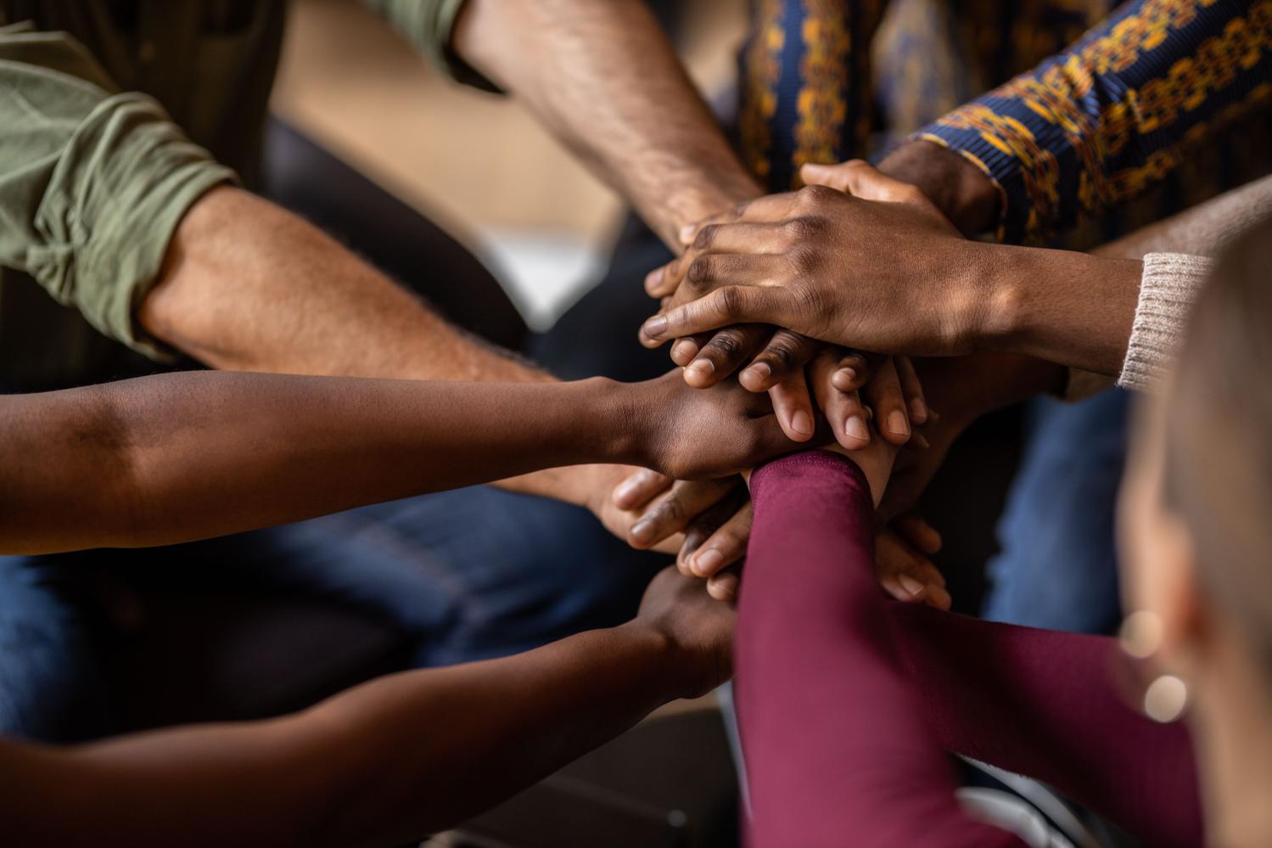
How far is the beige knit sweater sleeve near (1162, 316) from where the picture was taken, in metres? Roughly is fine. The beige knit sweater sleeve near (1162, 316) sits about 0.95 metres away.
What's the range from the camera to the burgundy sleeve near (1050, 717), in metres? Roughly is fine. About 0.86 metres from the camera.
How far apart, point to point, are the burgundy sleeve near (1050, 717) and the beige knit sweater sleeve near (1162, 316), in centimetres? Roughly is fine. roughly 24 centimetres
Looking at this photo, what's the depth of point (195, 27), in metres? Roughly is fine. Close to 1.19 metres.
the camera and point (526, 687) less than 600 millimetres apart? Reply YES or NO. NO
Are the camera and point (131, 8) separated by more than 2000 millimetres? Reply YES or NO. NO
